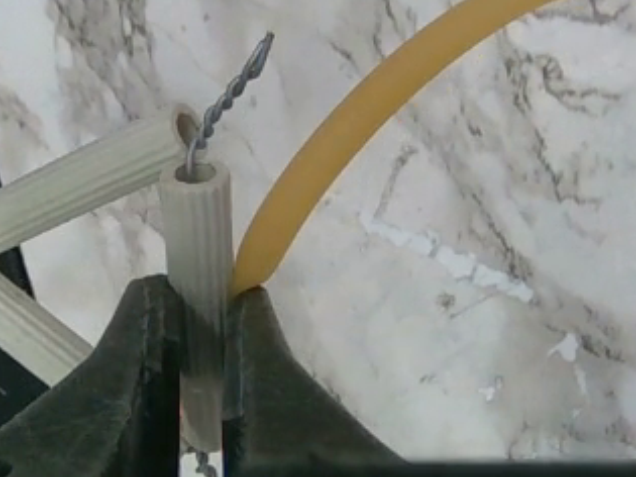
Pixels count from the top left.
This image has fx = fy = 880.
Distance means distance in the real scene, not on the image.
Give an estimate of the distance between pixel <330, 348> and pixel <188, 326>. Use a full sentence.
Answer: Taking depth into account, pixel <330, 348> and pixel <188, 326> are 6.8 inches apart.
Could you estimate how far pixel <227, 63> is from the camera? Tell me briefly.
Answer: In camera coordinates, pixel <227, 63> has a depth of 12.1 inches.
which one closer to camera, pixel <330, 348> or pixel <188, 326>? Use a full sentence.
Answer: Weighing pixel <330, 348> against pixel <188, 326> for camera distance, the nearer is pixel <188, 326>.
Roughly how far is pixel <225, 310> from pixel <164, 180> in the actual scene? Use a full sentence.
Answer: The real-world distance between pixel <225, 310> and pixel <164, 180> is approximately 0.8 inches.
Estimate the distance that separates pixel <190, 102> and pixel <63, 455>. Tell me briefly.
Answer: The straight-line distance between pixel <190, 102> and pixel <63, 455> is 9.7 inches.
